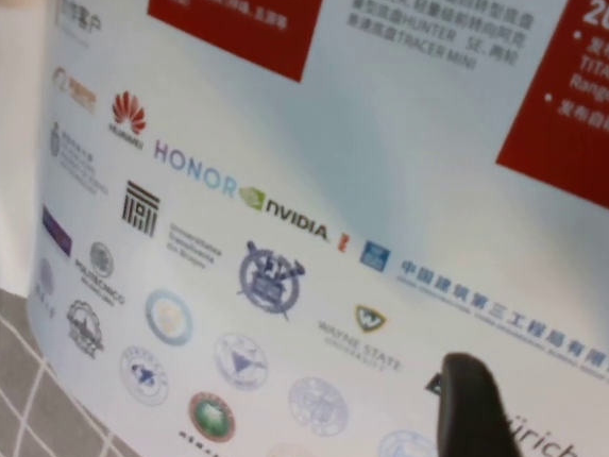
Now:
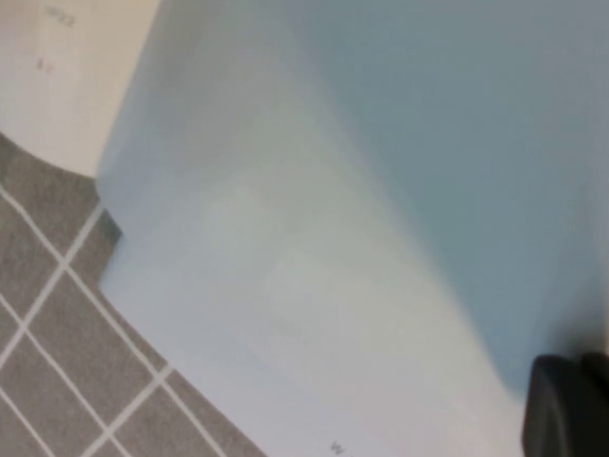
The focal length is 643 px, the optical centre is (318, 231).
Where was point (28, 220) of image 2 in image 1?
[27, 338]
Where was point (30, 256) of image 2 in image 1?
[33, 366]
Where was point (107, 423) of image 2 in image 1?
out of view
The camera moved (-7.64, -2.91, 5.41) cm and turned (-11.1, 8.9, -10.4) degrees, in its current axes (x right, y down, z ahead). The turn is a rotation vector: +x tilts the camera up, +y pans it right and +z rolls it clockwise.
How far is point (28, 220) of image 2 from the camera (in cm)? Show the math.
Match in image 1: (27, 338)
Lens distortion: small
Corrected for the turn = (27, 338) rotated by (11.1, -8.9, 10.4) degrees = (-106, 149)
Disparity in x = -106 - 28 = -134 px
Pixels from centre = -106 - 318 = -424 px
Depth = (focal length × move right - pixels from centre × move ahead) / disparity = (643 × (-7.64) - (-424) × 5.41) / (-134) = (-4912.52 - (-2293.84)) / (-134) = -2618.68 / (-134) = 19.5 cm
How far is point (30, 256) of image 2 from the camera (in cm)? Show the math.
Match in image 1: (33, 366)
Lens distortion: small
Corrected for the turn = (33, 366) rotated by (11.1, -8.9, 10.4) degrees = (-101, 179)
Disparity in x = -101 - 30 = -131 px
Pixels from centre = -101 - 318 = -419 px
Depth = (focal length × move right - pixels from centre × move ahead) / disparity = (643 × (-7.64) - (-419) × 5.41) / (-131) = (-4912.52 - (-2266.79)) / (-131) = -2645.73 / (-131) = 20.2 cm
